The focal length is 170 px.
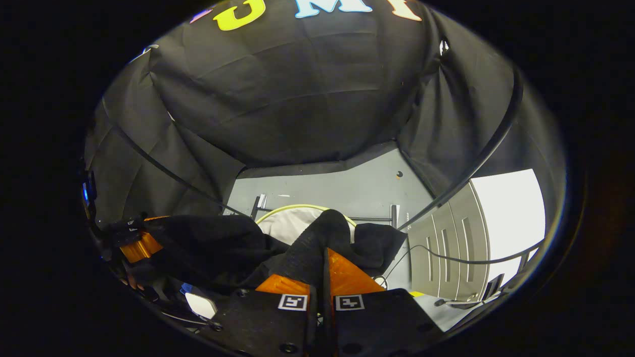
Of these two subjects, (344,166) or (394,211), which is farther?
(344,166)

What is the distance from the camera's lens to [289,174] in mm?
1092

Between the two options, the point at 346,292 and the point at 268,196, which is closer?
the point at 346,292

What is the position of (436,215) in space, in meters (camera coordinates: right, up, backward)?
(0.410, -0.144, -0.435)

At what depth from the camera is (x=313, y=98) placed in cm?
69.4

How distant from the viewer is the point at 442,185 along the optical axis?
717 millimetres

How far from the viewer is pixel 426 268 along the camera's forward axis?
16.67 inches

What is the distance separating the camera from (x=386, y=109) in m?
0.767

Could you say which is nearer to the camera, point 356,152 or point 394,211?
point 394,211

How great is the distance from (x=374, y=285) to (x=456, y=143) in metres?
0.927

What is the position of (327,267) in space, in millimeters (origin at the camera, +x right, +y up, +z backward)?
(7, -74, -102)

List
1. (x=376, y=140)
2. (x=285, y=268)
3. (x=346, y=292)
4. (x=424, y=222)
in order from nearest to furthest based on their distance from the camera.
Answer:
(x=346, y=292)
(x=285, y=268)
(x=424, y=222)
(x=376, y=140)

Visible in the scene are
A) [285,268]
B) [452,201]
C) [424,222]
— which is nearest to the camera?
[285,268]

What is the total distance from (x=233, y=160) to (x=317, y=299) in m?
1.125

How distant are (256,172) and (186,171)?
20.93 inches

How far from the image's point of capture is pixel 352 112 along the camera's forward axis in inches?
30.28

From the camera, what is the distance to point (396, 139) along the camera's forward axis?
1049mm

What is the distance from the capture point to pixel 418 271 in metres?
0.481

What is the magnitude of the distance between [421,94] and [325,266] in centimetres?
106.2

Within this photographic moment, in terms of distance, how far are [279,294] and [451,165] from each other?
961 millimetres

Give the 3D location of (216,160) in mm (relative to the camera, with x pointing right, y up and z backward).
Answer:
(-668, 137, -920)

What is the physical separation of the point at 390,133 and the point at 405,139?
117mm

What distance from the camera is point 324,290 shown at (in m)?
0.076
